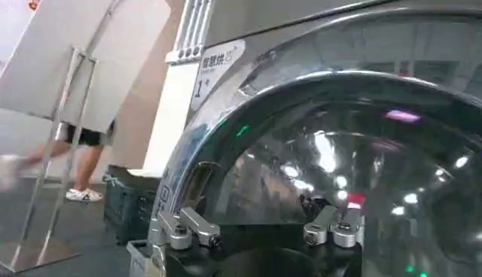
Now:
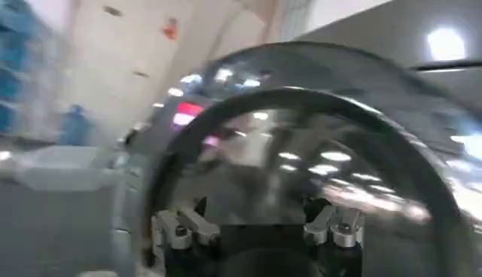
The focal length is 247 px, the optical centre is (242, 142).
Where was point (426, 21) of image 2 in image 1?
out of view
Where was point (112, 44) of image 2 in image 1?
out of view
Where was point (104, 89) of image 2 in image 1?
out of view
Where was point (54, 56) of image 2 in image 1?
out of view
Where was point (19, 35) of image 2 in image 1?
out of view
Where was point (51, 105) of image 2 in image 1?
out of view
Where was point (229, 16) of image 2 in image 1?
out of view
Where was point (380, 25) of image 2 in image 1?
out of view
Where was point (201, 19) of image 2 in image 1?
out of view
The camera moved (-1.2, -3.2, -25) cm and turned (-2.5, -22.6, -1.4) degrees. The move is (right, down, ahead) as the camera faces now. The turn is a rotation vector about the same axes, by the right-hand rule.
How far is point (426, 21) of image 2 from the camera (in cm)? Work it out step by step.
Match in image 1: out of view, so can't triangulate
Depth by eye: about 40.5 cm
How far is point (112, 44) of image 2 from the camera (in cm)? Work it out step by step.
Match in image 1: out of view, so can't triangulate
Depth by eye: about 293.7 cm
